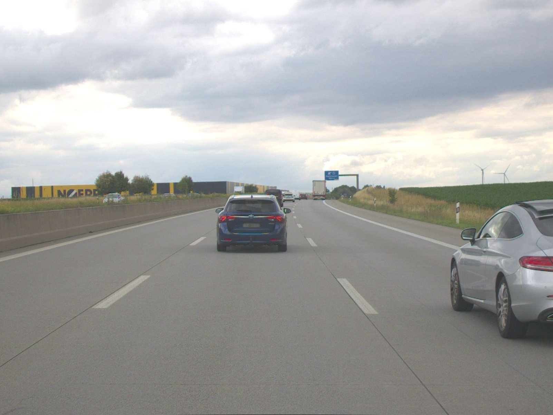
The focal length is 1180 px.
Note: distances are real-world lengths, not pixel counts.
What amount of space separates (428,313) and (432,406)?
21.1 ft

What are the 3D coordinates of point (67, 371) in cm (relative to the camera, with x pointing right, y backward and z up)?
(-178, -1005, -138)

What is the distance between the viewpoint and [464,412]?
8.20m

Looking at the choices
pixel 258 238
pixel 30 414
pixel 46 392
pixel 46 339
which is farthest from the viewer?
pixel 258 238

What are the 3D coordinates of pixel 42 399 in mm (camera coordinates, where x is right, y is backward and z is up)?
(-1701, -8597, -1383)

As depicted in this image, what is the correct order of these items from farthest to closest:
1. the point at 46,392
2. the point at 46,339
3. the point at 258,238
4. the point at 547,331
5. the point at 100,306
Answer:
1. the point at 258,238
2. the point at 100,306
3. the point at 46,339
4. the point at 547,331
5. the point at 46,392

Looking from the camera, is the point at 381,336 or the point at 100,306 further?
the point at 100,306

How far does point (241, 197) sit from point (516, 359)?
17698mm

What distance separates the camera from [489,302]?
13453 millimetres

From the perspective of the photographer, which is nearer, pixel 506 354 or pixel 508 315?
pixel 506 354

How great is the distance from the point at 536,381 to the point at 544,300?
135cm

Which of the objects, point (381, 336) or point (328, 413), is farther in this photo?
point (381, 336)

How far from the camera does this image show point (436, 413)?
8.17 m

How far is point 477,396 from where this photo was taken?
8.93 m

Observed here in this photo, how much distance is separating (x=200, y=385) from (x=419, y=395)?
1.70 meters

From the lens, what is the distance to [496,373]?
1004cm

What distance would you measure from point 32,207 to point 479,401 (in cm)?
2637

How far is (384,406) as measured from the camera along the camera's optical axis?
27.8 ft

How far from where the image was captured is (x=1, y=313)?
14.5 m

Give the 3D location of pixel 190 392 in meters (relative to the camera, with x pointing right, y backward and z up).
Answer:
(-0.65, -8.99, -1.39)

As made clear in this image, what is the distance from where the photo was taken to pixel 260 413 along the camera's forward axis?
26.7ft

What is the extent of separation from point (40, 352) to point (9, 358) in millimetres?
473

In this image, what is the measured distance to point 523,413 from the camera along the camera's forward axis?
27.0ft
